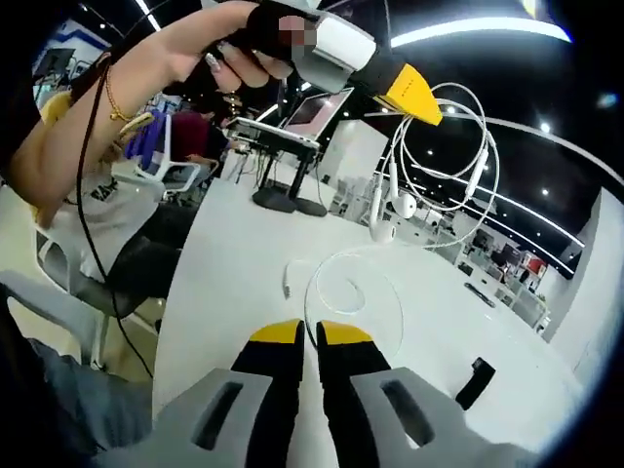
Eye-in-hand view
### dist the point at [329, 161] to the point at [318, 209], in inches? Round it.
185

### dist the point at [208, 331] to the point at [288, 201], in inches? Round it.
15

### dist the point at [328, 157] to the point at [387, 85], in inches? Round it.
206

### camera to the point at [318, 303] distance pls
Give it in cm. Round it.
18

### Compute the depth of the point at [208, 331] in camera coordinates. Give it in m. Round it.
0.10

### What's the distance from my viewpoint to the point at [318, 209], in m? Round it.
0.56

